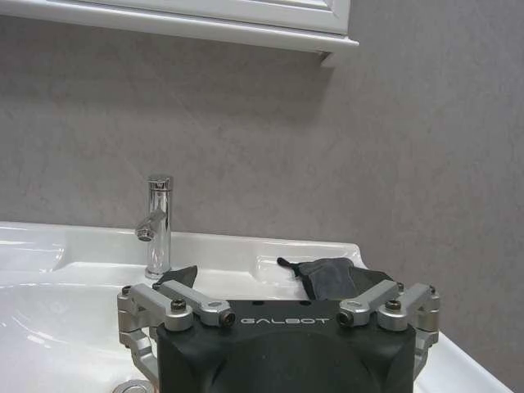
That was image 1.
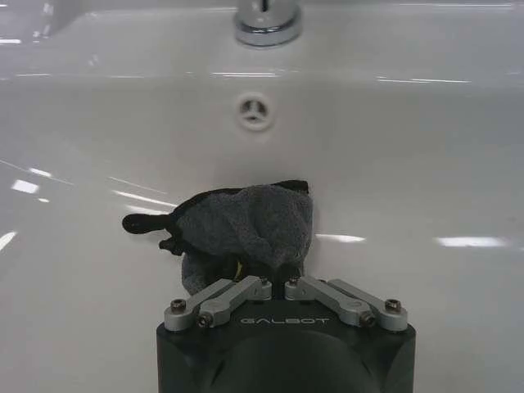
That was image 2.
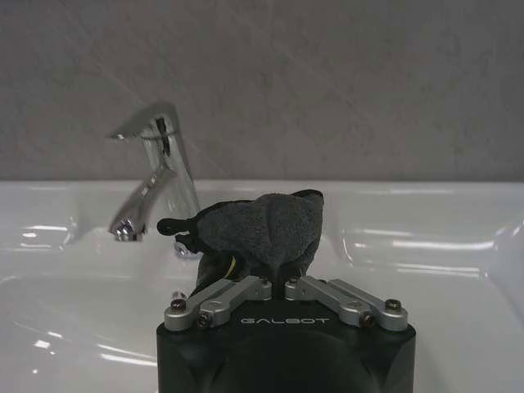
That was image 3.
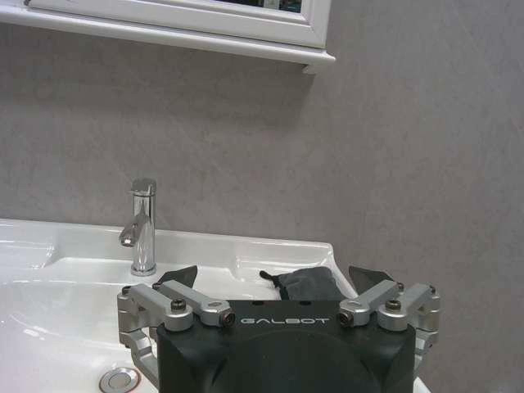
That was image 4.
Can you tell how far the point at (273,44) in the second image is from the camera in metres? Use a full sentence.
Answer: The z-distance from the camera to the point at (273,44) in the second image is 0.22 meters.
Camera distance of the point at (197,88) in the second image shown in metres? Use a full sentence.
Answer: The camera's distance to the point at (197,88) in the second image shown comes out to 0.22 meters.
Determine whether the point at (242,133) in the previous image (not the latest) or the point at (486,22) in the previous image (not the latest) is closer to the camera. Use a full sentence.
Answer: Of the point at (242,133) in the previous image (not the latest) and the point at (486,22) in the previous image (not the latest), the shallower in depth is the point at (486,22) in the previous image (not the latest).
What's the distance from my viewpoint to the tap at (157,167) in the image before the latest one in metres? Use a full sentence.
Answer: The z-distance from the camera to the tap at (157,167) in the image before the latest one is 0.32 meters.
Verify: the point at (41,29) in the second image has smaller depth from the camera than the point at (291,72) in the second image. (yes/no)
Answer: No
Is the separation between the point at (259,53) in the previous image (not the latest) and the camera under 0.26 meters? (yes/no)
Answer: No
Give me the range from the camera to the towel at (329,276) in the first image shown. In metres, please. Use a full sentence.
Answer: The towel at (329,276) in the first image shown is at a depth of 0.53 meters.
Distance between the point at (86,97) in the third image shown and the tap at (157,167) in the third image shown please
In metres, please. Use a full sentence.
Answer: The 3D distance between the point at (86,97) in the third image shown and the tap at (157,167) in the third image shown comes to 0.17 meters.
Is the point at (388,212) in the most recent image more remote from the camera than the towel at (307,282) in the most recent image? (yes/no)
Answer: Yes
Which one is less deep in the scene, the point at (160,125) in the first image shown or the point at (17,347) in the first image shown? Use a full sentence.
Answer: For the point at (160,125) in the first image shown versus the point at (17,347) in the first image shown, closer to the camera is the point at (17,347) in the first image shown.
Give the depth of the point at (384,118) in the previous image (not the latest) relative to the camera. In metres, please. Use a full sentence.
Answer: The camera sees the point at (384,118) in the previous image (not the latest) at a depth of 0.35 meters.
